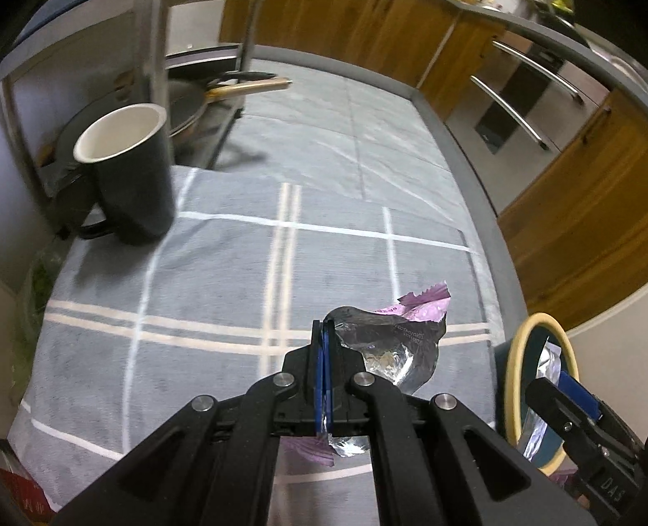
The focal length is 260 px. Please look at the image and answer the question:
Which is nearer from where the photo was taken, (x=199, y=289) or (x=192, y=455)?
(x=192, y=455)

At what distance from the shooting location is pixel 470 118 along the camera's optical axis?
31.42 inches

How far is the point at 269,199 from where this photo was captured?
272 millimetres

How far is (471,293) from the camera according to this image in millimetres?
292

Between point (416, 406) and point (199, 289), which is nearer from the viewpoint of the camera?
point (416, 406)

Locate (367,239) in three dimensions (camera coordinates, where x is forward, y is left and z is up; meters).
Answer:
(0.286, -0.049, 0.026)

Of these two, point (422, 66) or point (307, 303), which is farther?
point (422, 66)

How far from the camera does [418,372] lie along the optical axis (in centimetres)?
11.9

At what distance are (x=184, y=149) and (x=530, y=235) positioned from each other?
0.87 m

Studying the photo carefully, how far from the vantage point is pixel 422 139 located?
1.02 meters

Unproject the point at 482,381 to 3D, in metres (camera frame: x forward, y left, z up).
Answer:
(0.232, -0.183, -0.136)

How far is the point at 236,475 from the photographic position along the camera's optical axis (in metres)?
0.04

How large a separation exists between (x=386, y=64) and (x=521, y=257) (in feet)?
4.12

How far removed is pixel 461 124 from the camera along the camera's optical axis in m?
0.86

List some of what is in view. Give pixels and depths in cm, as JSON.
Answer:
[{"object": "purple wrapper", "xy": [394, 346], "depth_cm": 12.0}, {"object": "black mug", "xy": [127, 179], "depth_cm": 13.7}]

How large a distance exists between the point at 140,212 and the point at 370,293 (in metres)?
0.23

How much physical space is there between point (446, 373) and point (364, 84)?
1.51 metres

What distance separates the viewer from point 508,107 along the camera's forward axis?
1.816ft
